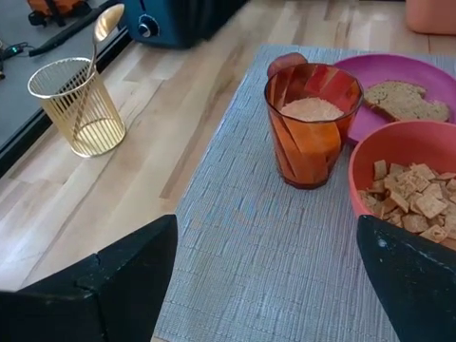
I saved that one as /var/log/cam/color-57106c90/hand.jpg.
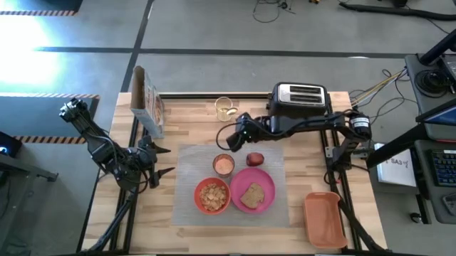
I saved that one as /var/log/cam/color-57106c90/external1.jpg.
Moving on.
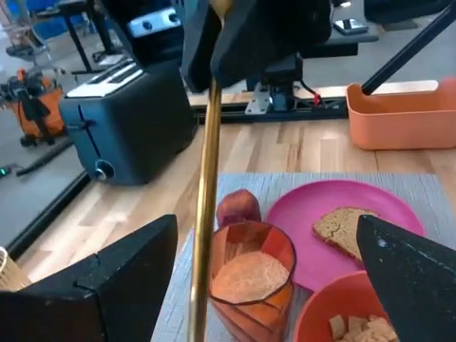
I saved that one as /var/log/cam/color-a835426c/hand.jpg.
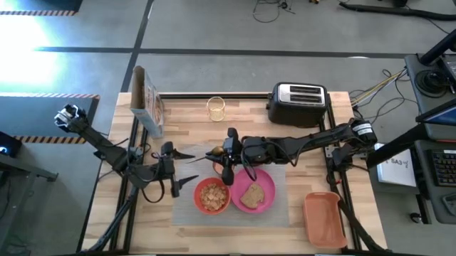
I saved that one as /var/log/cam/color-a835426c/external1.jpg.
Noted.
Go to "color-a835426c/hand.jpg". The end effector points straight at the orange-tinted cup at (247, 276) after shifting 0.004 m left and 0.134 m down.
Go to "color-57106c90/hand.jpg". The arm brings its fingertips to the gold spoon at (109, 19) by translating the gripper 0.151 m left, 0.099 m up and 0.265 m forward.
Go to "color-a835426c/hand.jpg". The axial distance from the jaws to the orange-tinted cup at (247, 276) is 0.144 m.
